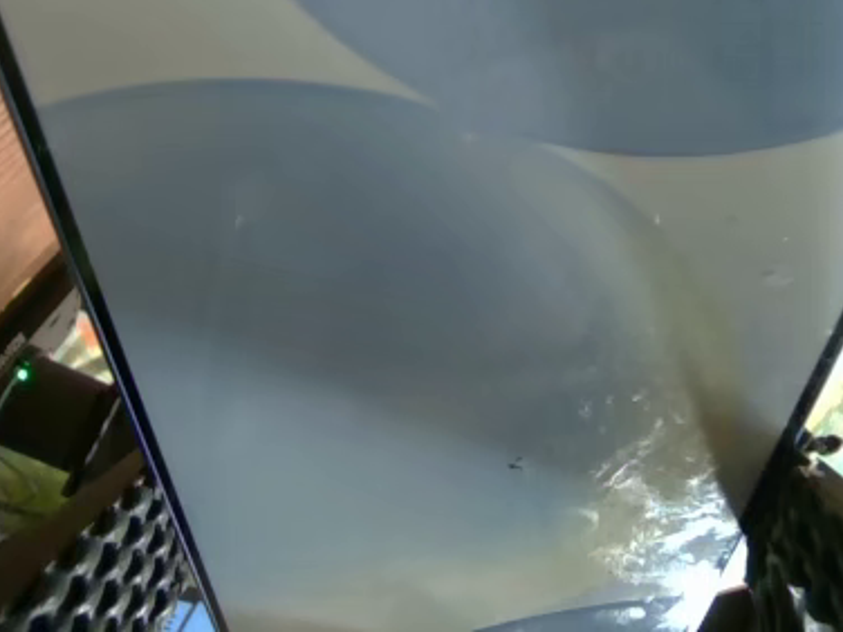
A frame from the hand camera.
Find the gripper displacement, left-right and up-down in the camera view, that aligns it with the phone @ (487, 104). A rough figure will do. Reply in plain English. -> Aiming the tool tip at the phone @ (487, 104) without moving forward requires 0 in to the right and 2 in up.
